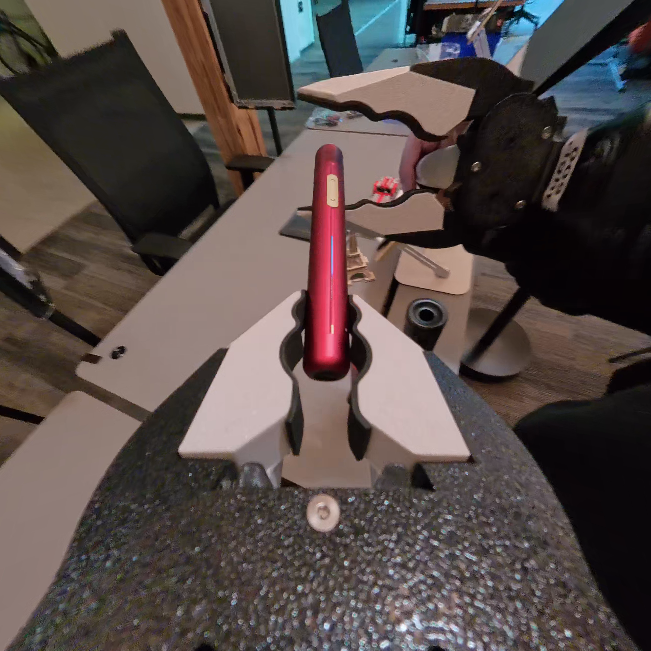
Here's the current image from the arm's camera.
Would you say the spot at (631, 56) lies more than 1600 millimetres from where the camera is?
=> Yes
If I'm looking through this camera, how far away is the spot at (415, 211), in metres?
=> Roughly 0.189 metres
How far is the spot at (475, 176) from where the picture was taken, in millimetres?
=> Roughly 174 millimetres
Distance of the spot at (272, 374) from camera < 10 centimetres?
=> Yes
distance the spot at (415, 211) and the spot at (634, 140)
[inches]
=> Roughly 4.0 inches
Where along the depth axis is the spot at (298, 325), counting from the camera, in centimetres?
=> Roughly 10.8 centimetres
